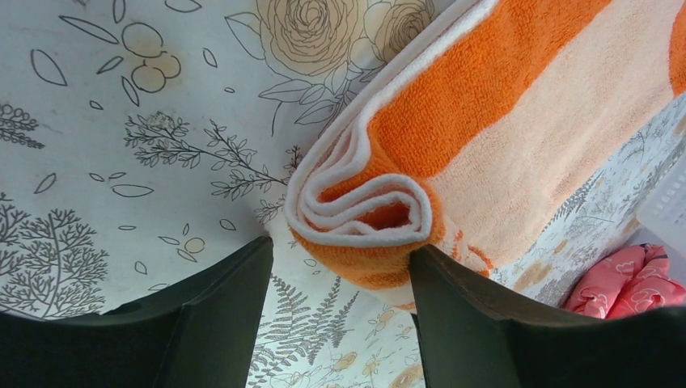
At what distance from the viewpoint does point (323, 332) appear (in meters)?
0.211

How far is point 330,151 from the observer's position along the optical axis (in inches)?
5.29

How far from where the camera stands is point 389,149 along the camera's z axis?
0.463ft

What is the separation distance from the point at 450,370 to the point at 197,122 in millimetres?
104

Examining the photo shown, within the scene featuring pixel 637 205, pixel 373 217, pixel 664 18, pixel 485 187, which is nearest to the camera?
pixel 373 217

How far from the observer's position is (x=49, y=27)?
0.081 metres

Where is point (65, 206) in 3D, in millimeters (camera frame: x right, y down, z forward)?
(-82, 3, 101)

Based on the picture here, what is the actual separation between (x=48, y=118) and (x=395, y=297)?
14.3cm

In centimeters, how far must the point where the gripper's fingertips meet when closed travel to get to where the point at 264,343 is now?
7.9

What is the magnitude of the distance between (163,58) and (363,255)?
3.60 inches

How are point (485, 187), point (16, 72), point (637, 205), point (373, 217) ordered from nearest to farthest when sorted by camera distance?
point (16, 72) < point (373, 217) < point (485, 187) < point (637, 205)

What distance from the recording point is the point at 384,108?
13.4 centimetres

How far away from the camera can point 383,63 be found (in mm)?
136

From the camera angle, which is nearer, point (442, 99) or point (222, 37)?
point (222, 37)

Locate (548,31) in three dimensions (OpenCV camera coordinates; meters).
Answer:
(0.096, -0.078, 0.163)

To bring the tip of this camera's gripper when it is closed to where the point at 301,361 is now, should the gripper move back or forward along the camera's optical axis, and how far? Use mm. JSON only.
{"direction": "forward", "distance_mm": 65}

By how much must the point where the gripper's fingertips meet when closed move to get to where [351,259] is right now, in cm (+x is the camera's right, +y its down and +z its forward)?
(0.5, 0.4, -1.6)

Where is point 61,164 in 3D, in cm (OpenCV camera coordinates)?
(-7.8, -0.9, 9.5)

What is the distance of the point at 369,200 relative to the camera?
0.130 m

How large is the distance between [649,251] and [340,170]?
66.5 centimetres

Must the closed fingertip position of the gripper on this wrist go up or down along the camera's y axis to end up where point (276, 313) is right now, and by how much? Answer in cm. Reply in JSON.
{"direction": "down", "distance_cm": 4.0}

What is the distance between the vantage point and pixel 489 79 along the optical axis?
0.155 metres

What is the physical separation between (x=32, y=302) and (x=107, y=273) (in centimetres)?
2.1

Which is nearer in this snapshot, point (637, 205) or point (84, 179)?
point (84, 179)

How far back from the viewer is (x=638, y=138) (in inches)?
13.59

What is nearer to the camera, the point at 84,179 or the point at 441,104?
the point at 84,179

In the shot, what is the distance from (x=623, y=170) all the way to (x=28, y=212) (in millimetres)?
478
